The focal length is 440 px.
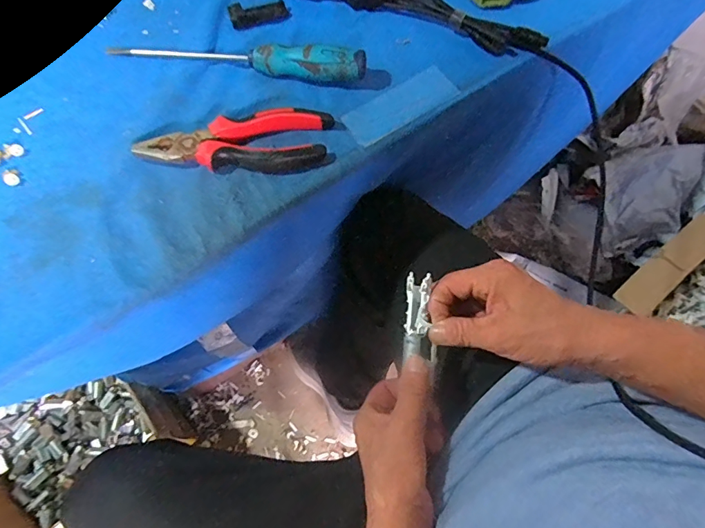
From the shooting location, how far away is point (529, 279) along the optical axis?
32.7 cm

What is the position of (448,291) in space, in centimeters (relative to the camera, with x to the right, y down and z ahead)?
(7.8, 2.2, 35.5)

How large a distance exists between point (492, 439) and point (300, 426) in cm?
62.0

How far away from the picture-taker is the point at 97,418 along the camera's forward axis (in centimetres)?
84.5

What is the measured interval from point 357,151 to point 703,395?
12.21 inches

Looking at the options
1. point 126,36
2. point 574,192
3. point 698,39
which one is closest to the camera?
point 126,36

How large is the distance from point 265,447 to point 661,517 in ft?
2.519

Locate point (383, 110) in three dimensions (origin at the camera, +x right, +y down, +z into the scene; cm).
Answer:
(2.9, -14.2, 41.0)

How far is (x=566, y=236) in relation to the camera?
93.8 centimetres

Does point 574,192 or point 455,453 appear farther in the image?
point 574,192

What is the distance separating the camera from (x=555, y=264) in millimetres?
1005

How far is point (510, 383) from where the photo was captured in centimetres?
38.5

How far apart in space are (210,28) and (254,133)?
0.478 ft

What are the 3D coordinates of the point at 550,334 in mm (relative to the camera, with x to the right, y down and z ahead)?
(139, 49, 309)

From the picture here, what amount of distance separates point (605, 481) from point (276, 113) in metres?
0.357

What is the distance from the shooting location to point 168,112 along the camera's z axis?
401 millimetres

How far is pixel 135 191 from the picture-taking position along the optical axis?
369 millimetres

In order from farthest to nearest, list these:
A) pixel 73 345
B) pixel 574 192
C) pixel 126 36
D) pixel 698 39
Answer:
pixel 574 192, pixel 698 39, pixel 126 36, pixel 73 345

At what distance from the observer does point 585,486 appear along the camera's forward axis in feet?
0.870

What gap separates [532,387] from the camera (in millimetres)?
373

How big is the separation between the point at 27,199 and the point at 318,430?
26.93 inches

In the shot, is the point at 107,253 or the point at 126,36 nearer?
the point at 107,253

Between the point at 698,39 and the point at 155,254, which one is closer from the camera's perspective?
the point at 155,254
